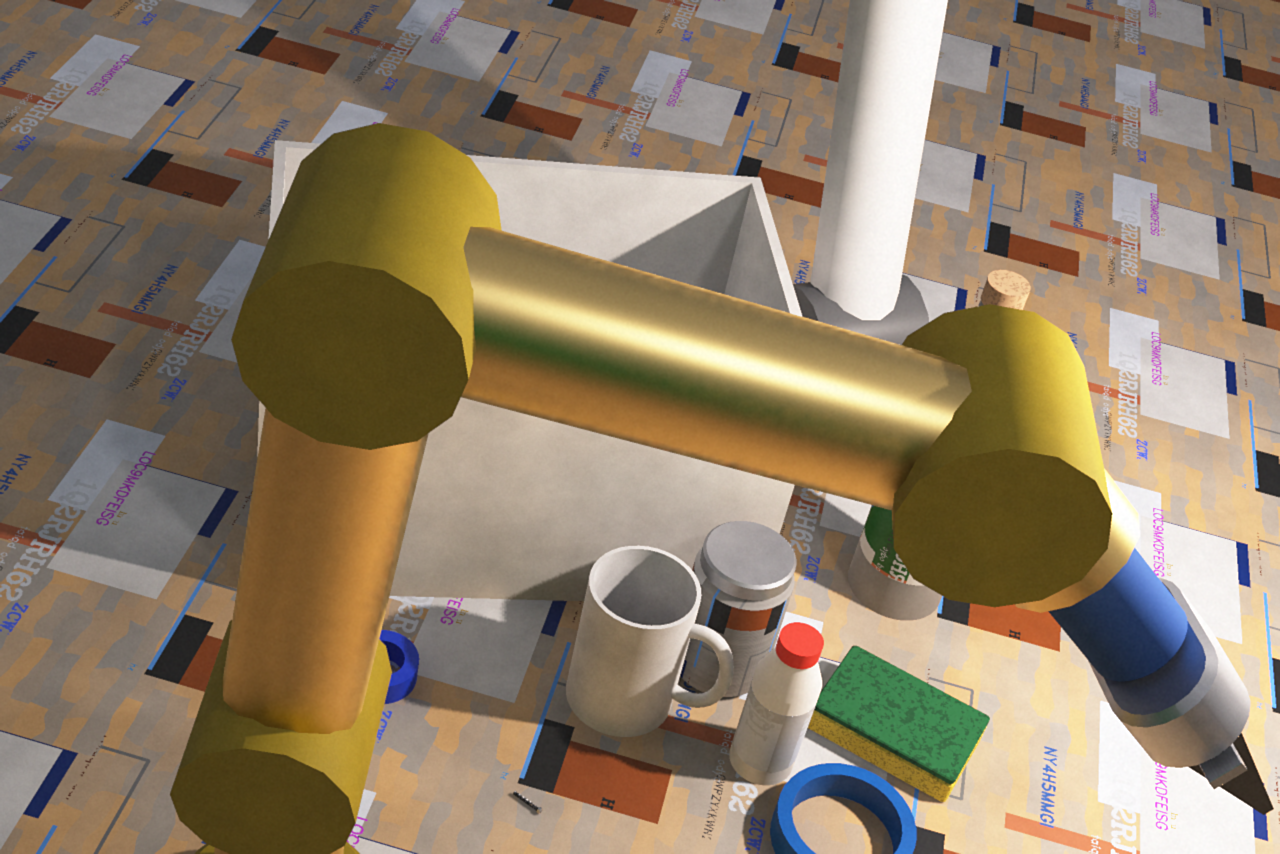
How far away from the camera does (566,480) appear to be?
1.236 m

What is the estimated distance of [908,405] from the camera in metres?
0.764

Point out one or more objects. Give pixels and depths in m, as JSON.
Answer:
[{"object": "jar", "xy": [739, 600], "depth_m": 1.206}, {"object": "sponge", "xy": [898, 722], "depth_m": 1.247}]

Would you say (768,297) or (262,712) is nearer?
(262,712)

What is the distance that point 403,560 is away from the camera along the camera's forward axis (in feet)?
4.167

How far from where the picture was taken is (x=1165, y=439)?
1595 millimetres

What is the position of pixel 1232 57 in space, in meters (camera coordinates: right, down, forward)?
(0.750, -0.468, 2.218)

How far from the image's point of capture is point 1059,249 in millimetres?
1808

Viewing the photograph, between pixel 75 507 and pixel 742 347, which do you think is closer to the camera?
pixel 742 347

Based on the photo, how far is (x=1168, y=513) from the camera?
1.517 m

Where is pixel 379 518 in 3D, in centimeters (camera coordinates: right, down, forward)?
(-11.8, 4.2, 79.5)

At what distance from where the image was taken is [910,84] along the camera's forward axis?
1.323 m

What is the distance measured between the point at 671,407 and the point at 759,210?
645 mm

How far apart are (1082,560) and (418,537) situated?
0.594 m

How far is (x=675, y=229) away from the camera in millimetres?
1412

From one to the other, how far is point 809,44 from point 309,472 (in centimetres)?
140.9

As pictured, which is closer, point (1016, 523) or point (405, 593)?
point (1016, 523)

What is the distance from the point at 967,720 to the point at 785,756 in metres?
0.149
